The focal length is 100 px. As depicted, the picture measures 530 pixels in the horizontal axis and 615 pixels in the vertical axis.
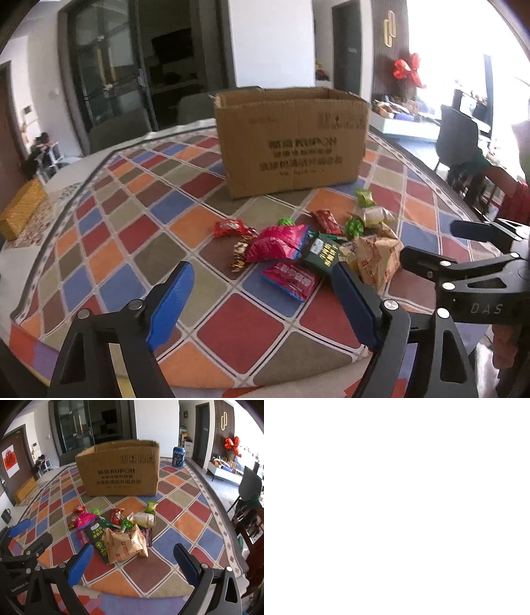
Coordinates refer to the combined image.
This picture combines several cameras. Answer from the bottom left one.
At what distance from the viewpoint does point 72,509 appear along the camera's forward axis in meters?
0.300

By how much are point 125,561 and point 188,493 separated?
296mm

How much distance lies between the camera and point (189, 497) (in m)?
0.298

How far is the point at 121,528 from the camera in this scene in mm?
230

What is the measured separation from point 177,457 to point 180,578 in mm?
508

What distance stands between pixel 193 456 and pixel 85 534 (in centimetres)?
378.7

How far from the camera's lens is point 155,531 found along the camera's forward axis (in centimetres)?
22.7

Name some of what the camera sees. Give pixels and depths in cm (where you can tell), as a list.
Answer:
- Pepsi can (178, 456): 41.5 cm
- open cardboard box (120, 469): 24.5 cm
- woven yellow box (24, 490)
- dark green packet (98, 537): 19.9 cm
- pink bag (85, 519): 21.5 cm
- tan biscuit bag (127, 545): 16.3 cm

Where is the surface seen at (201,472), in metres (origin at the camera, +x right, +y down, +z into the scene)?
(1.720, -1.048, 2.016)

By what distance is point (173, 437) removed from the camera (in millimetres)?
1056

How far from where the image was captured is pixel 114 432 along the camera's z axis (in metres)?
2.656

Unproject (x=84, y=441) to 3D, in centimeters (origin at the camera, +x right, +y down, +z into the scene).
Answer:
(-85.5, -127.5, 129.9)

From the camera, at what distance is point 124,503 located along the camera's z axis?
11.68 inches

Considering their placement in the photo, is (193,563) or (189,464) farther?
(189,464)

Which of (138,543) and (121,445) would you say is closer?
(138,543)

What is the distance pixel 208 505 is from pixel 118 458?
1.003ft

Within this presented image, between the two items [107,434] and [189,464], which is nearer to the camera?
[189,464]

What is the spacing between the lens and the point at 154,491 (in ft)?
0.942
